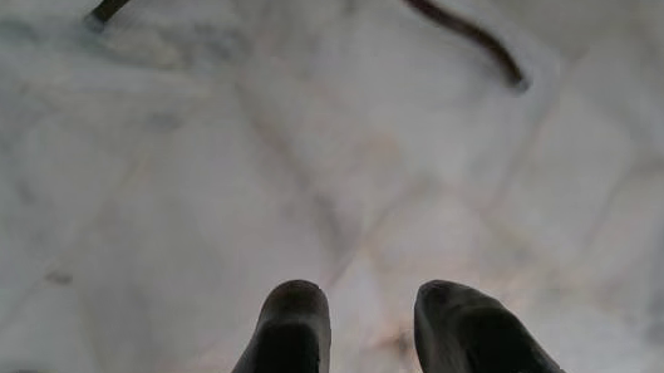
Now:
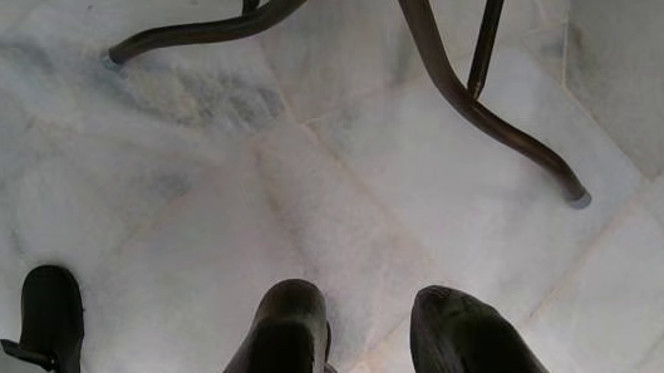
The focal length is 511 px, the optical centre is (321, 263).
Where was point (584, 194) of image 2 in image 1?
[523, 76]
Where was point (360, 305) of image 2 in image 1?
[351, 201]
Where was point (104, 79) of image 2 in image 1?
[89, 41]
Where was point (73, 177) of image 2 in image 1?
[72, 129]
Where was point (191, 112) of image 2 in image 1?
[172, 59]
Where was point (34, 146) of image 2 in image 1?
[32, 107]
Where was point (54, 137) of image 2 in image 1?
[50, 97]
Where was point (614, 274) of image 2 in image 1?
[563, 145]
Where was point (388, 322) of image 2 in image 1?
[378, 212]
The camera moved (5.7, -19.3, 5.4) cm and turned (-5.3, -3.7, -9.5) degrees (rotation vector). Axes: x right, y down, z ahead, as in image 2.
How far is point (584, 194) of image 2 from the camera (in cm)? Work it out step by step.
Match in image 1: (523, 76)
Lens distortion: small
Corrected for the turn = (523, 76) rotated by (5.3, 3.7, 9.5) degrees = (605, 56)
Parallax in y = 56 - 194 = -138 px
Pixels from centre = 56 - 263 = -207 px
Depth = (focal length × move down - pixels from centre × move ahead) / parallax = (511 × (-19.3) - (-207) × 5.4) / (-138) = (-9862.3 - (-1117.8)) / (-138) = -8744.5 / (-138) = 63.4 cm
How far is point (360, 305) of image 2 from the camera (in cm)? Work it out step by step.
Match in image 1: (351, 201)
Lens distortion: small
Corrected for the turn = (351, 201) rotated by (5.3, 3.7, 9.5) degrees = (399, 161)
Parallax in y = 161 - 305 = -144 px
Pixels from centre = 161 - 263 = -102 px
Depth = (focal length × move down - pixels from centre × move ahead) / parallax = (511 × (-19.3) - (-102) × 5.4) / (-144) = (-9862.3 - (-550.8)) / (-144) = -9311.5 / (-144) = 64.7 cm
